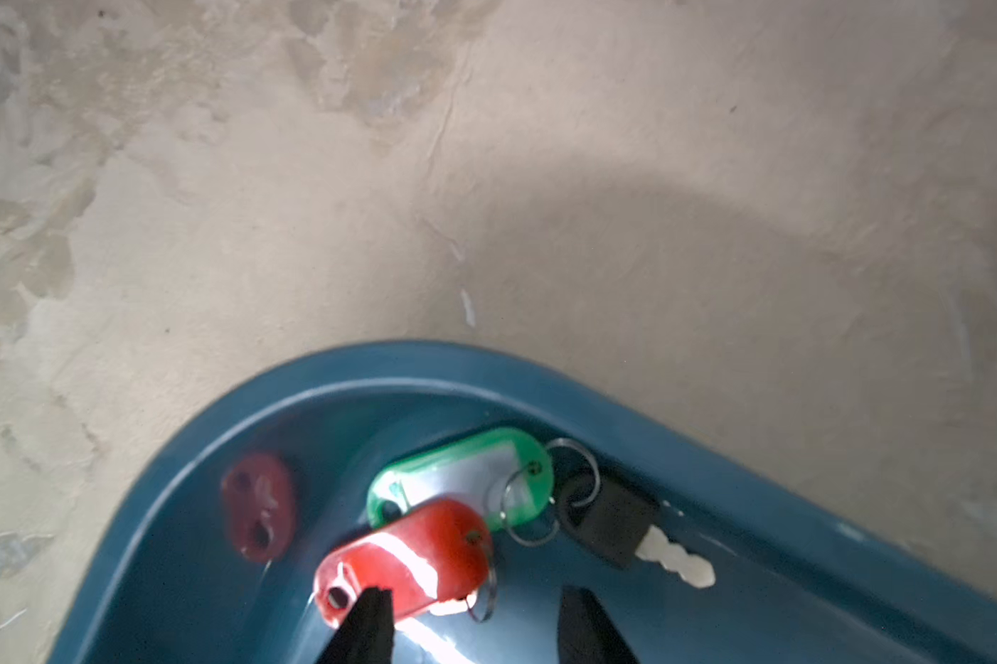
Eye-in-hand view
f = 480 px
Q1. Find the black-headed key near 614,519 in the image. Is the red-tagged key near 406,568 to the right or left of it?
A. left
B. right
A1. A. left

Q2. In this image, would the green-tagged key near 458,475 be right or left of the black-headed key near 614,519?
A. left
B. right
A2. A. left

